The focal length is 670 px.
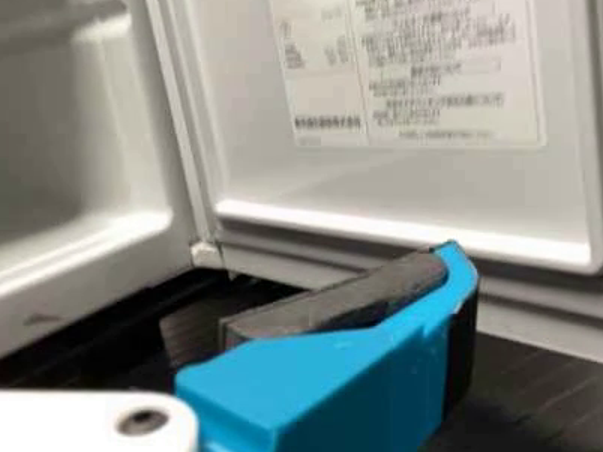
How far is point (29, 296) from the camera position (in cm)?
39.7

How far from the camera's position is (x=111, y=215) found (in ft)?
1.666

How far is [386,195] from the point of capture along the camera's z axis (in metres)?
0.307

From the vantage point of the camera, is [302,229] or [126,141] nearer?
[302,229]

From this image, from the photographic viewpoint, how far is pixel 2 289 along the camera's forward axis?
1.278ft

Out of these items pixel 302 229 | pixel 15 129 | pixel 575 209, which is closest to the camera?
pixel 575 209

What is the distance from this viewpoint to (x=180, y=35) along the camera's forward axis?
38.5cm

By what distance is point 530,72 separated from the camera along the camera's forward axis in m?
0.226

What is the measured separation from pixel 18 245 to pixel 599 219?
39.6cm

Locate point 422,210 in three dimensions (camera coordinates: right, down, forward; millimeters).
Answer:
(53, -6, 291)

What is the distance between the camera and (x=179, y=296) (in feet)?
1.533

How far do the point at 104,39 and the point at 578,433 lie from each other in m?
0.360

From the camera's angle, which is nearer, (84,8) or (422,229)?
(422,229)

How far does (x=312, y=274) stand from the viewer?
0.374m

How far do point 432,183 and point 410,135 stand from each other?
2.3 cm

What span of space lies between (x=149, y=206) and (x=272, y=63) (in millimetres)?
178

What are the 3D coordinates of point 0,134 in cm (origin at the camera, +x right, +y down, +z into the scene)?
(-25.2, -7.8, 59.5)

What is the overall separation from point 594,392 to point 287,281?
17.7 centimetres

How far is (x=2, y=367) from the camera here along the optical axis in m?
0.393

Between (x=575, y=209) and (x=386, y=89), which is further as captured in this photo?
(x=386, y=89)

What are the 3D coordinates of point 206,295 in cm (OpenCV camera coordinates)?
(-6.6, 4.7, 48.3)

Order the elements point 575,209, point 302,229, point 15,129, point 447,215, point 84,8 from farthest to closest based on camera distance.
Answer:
point 15,129
point 84,8
point 302,229
point 447,215
point 575,209

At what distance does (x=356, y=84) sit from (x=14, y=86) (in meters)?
0.361
